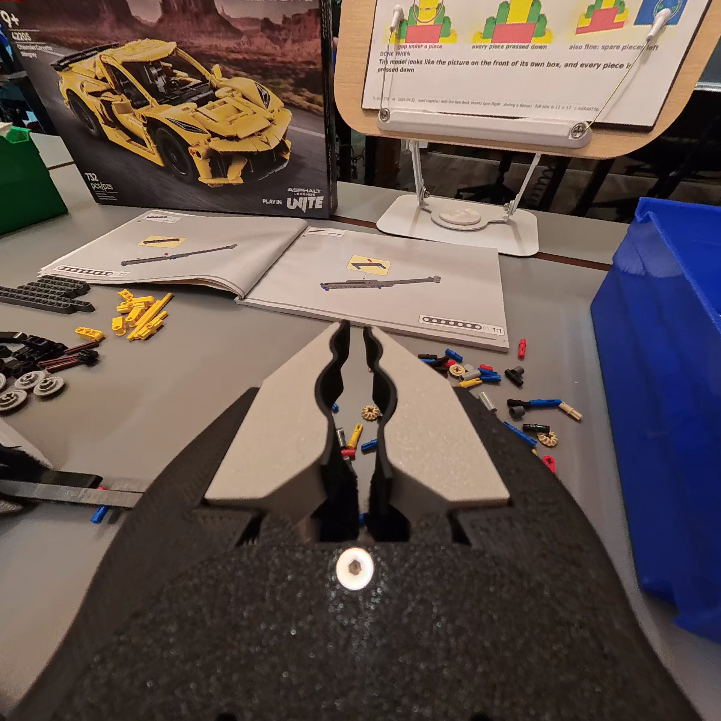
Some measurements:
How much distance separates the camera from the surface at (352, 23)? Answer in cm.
about 32.8 centimeters
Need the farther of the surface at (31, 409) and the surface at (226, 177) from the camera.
the surface at (226, 177)
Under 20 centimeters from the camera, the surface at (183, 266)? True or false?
false
